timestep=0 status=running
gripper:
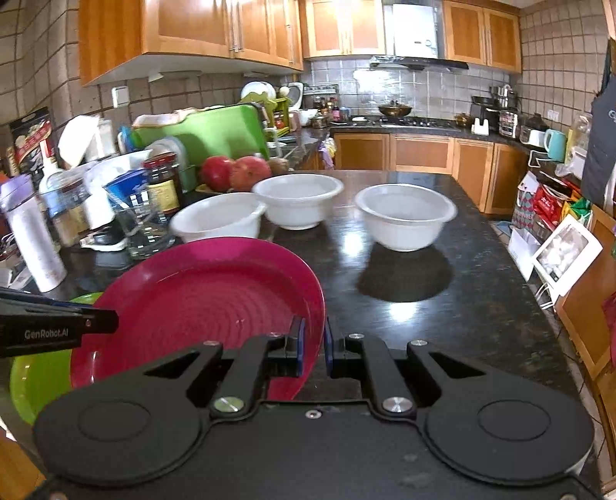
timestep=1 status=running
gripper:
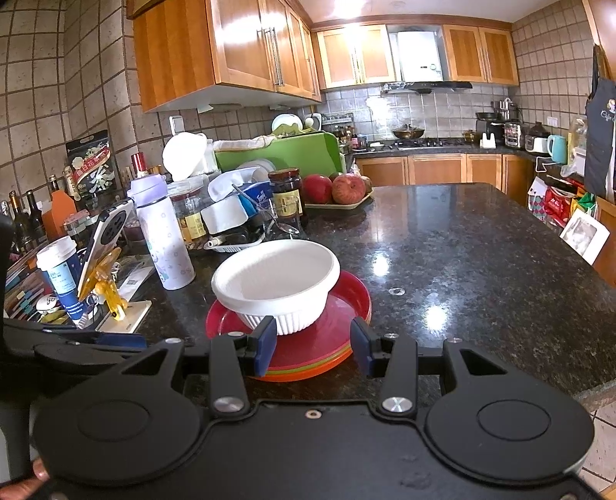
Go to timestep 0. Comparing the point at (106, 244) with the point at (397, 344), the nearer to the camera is the point at (397, 344).
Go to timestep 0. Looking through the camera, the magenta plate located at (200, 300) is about 18.2 cm away.
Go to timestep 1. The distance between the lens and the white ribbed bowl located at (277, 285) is 31.7 cm.
